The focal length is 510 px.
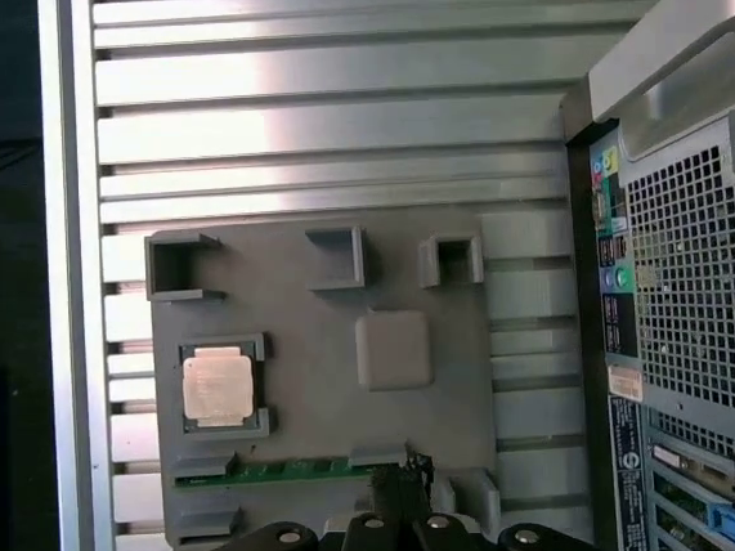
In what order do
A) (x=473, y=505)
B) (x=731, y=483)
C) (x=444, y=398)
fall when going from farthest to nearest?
1. (x=444, y=398)
2. (x=473, y=505)
3. (x=731, y=483)

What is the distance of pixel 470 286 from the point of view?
1.102 feet

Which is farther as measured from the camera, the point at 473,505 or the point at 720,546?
the point at 473,505

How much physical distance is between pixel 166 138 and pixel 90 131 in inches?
2.06

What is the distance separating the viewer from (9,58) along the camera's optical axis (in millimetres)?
1210

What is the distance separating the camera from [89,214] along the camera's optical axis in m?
0.341

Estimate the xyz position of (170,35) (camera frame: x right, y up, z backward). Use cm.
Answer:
(-13.4, 16.4, -34.8)

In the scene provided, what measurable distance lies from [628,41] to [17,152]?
1.216 meters

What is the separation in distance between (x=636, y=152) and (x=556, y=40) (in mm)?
121

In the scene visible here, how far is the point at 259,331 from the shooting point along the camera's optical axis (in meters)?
0.331

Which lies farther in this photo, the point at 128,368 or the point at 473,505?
the point at 128,368

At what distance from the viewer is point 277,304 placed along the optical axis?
33.2 centimetres

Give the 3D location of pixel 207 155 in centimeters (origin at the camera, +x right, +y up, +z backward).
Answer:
(-10.7, 8.1, -34.3)

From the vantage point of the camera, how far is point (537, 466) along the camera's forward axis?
33.5cm

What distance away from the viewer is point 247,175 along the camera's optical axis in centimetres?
34.4

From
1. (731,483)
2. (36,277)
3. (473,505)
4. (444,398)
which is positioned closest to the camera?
(731,483)

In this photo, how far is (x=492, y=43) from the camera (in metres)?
0.348

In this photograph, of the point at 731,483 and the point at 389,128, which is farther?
the point at 389,128

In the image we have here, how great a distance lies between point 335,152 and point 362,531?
10.80 inches

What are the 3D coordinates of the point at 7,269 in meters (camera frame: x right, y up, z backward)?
(-0.845, 0.014, -1.181)

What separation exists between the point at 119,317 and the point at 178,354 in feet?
0.186

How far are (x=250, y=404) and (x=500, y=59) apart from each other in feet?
0.920

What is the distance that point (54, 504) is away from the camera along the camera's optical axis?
114.5 cm
